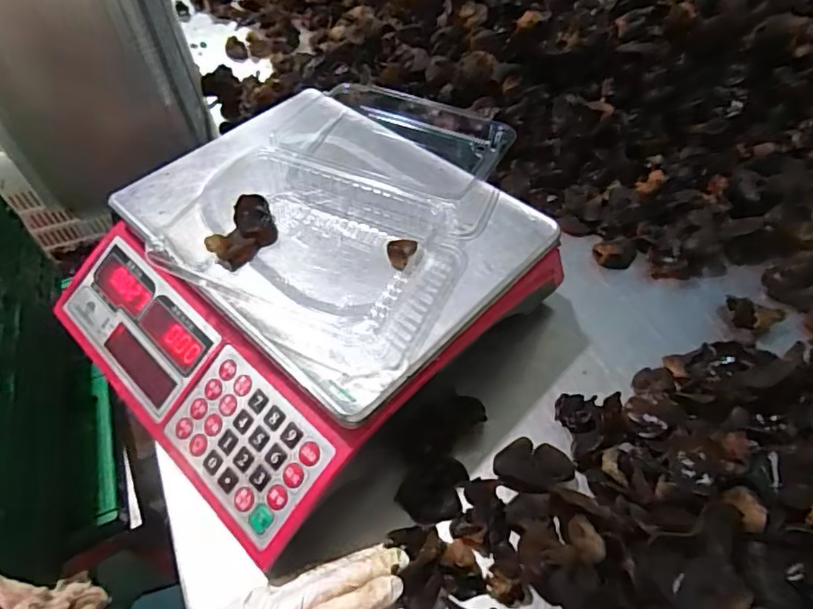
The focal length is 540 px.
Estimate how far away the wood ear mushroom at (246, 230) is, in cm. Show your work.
Edge pixels: (211, 253), (266, 200)
Physical size: about 5.6 cm
Apparent size = sqrt((266 - 211)^2 + (253 - 200)^2) = 76 px
Distance from the camera = focal length * physical size / apparent size = 540 * 5.6 / 76 = 39.8 cm
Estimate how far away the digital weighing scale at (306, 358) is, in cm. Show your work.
Edge pixels: (162, 448), (498, 121)
Physical size: about 37.8 cm
Apparent size = sqrt((498 - 162)^2 + (448 - 121)^2) = 469 px
Distance from the camera = focal length * physical size / apparent size = 540 * 37.8 / 469 = 43.5 cm
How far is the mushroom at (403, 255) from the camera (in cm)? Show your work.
Edge pixels: (401, 239), (401, 271)
Physical size: about 2.3 cm
Apparent size = 271 - 239 = 32 px
Distance from the camera = focal length * physical size / apparent size = 540 * 2.3 / 32 = 38.8 cm
